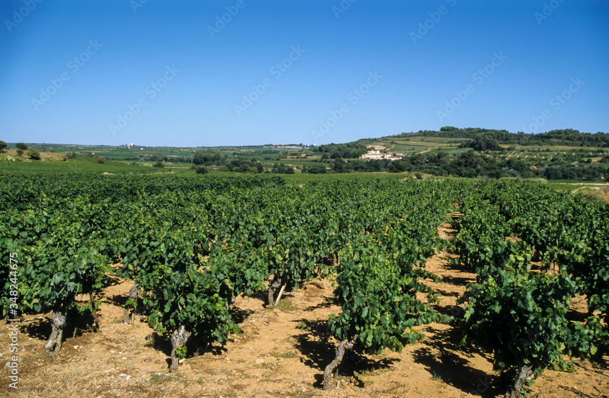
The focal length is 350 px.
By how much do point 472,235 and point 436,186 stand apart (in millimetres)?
22619

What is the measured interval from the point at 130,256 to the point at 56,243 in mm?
1493

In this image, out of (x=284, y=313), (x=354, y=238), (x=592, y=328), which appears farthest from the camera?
(x=354, y=238)

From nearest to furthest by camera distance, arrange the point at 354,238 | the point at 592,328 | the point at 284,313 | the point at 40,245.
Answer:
the point at 592,328 → the point at 40,245 → the point at 284,313 → the point at 354,238

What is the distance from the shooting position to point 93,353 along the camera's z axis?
6887 mm

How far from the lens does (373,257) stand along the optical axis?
271 inches

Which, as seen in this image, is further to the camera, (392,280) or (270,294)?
(270,294)

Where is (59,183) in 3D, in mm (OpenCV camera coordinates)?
(-18022, -1142, 25844)

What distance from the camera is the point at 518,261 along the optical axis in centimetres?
820

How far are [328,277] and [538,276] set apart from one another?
6.77 m

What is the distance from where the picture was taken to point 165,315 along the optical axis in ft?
21.6

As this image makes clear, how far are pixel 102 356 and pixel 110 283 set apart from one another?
15.5ft

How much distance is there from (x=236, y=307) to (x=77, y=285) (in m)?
3.92

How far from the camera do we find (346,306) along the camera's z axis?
5934mm

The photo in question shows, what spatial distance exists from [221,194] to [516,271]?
15872 mm

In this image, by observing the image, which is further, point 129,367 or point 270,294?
point 270,294

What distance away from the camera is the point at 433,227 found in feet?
49.2

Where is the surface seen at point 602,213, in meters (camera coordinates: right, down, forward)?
(15.23, 0.73, 17.95)

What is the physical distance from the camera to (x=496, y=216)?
1402 cm

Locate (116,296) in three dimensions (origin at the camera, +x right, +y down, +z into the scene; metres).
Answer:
(-5.24, 2.73, 9.80)

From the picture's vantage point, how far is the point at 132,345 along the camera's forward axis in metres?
7.29

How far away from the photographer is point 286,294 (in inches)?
420
